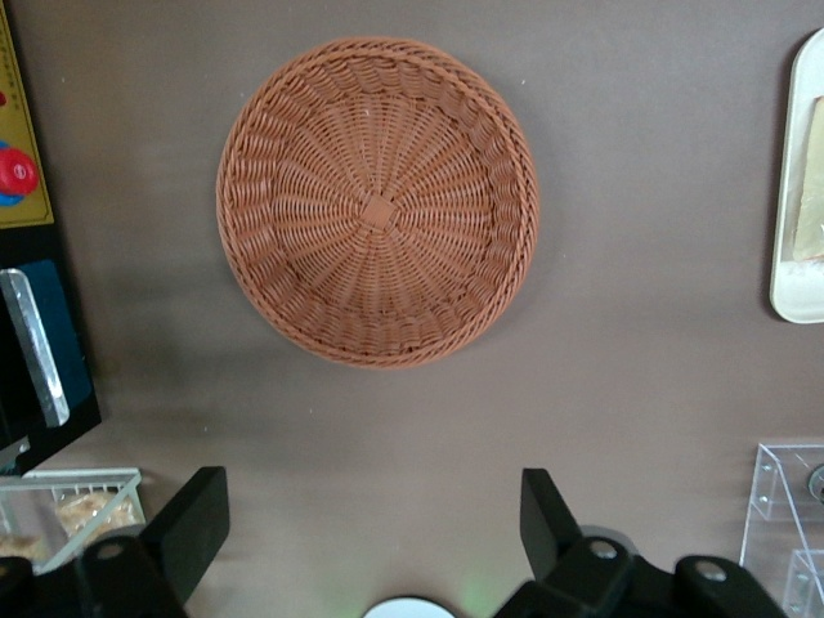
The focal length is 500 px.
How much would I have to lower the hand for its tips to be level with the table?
The drop is 14.4 in.

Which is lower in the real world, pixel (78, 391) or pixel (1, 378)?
It's pixel (78, 391).

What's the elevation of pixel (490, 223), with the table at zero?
Its height is 0.7 in.

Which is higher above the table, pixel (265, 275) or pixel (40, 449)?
Pixel (40, 449) is higher.

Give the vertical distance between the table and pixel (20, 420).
It's 5.2 in up.

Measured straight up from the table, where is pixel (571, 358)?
Its height is 0.0 in.

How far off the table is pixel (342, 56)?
Its height is 1.9 in.

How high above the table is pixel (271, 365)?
Its height is 0.0 in.

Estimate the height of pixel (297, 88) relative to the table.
It's 1.5 in up.

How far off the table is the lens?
The camera is at 19.8 in.

